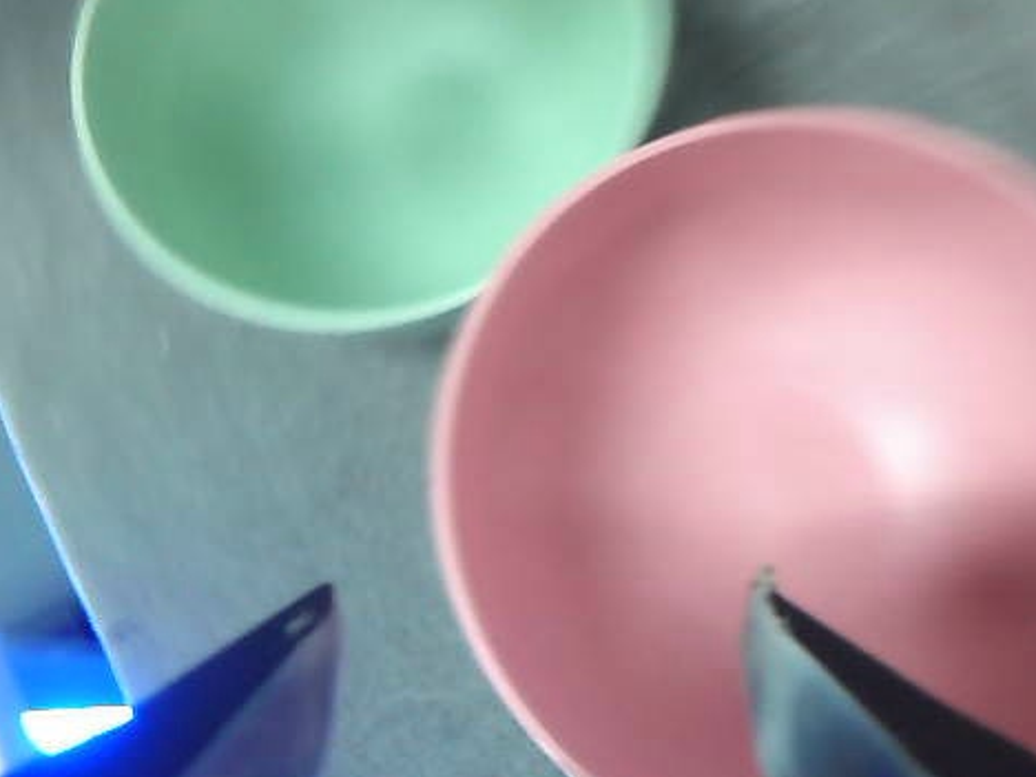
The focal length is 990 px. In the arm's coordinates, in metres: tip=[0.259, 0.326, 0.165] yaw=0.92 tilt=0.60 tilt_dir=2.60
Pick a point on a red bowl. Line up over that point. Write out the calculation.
Red bowl: pixel (833, 348)
Spot straight below the gripper: (569, 625)
Offset right in the picture ≈ 0.067 m
Offset up in the picture ≈ 0.071 m
Picture right, in the arm's axes = (cos(yaw), sin(yaw)) = (cos(0.92), sin(0.92)) = (0.606, 0.796)
Picture up, in the arm's axes = (-sin(yaw), cos(yaw)) = (-0.796, 0.606)
Move = offset right × picture right + offset up × picture up = 0.067 × (0.606, 0.796) + 0.071 × (-0.796, 0.606) = (-0.016, 0.096) m
New position = tip + move = (0.259, 0.326) + (-0.016, 0.096) = (0.243, 0.422) m
Distance to move = √((-0.016)² + 0.096²) = 0.097 m
Lined up to begin with (within 0.02 m)? 0.097 ≥ 0.02, so no
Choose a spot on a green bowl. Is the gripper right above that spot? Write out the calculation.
Green bowl: pixel (337, 87)
Spot straight below the gripper: (569, 625)
Offset right in the picture ≈ -0.073 m
Offset up in the picture ≈ 0.160 m
Picture right, in the arm's axes = (cos(yaw), sin(yaw)) = (cos(0.92), sin(0.92)) = (0.606, 0.796)
Picture up, in the arm's axes = (-sin(yaw), cos(yaw)) = (-0.796, 0.606)
Move = offset right × picture right + offset up × picture up = -0.073 × (0.606, 0.796) + 0.160 × (-0.796, 0.606) = (-0.172, 0.039) m
New position = tip + move = (0.259, 0.326) + (-0.172, 0.039) = (0.087, 0.365) m
Distance to move = √((-0.172)² + 0.039²) = 0.176 m
Lined up (within 0.02 m)? 0.176 ≥ 0.02, so no
